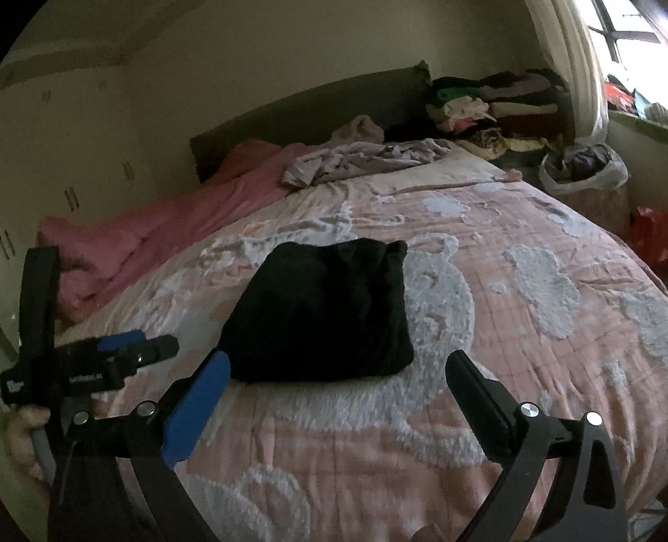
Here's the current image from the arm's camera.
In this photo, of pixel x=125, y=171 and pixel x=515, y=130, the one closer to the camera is pixel x=515, y=130.
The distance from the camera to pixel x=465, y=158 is 0.91 meters.
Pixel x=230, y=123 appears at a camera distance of 2.00 meters.
